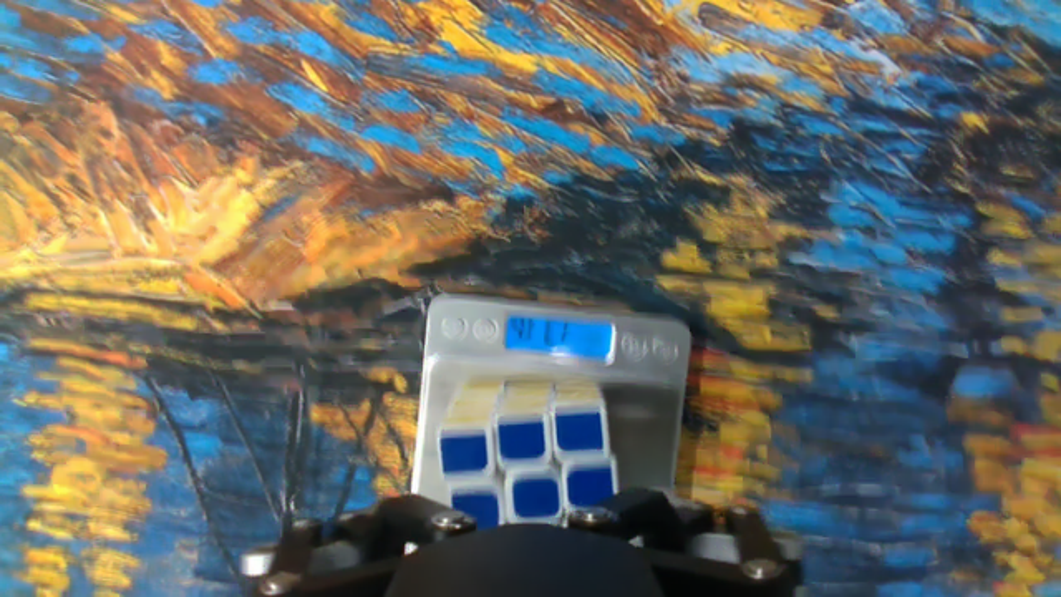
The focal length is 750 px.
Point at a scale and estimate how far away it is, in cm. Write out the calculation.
Location: (532, 364)
Edges: (419, 404), (678, 432)
Size in pixels = √((678 − 419)² + (432 − 404)²) = 261 px
True size ≈ 10.4 cm
Depth = focal length × true size / size in pixels = 750 × 10.4 / 261 = 29.9 cm
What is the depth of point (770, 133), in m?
0.300
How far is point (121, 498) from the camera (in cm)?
31.1
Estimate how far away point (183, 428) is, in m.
0.309
